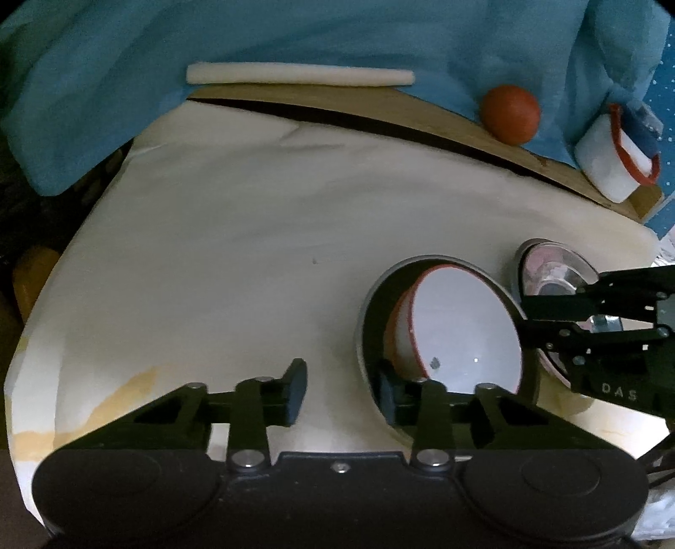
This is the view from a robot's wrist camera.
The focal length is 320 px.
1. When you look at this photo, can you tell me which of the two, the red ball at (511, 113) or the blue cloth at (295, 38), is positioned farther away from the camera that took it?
The red ball
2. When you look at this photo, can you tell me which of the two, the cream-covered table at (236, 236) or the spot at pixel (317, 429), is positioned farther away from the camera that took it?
The cream-covered table at (236, 236)
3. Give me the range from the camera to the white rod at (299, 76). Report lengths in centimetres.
22.8 cm
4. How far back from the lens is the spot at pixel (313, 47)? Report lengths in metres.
0.234 m
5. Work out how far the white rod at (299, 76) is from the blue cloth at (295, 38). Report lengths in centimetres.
4.5 cm
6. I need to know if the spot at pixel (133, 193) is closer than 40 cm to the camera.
Yes
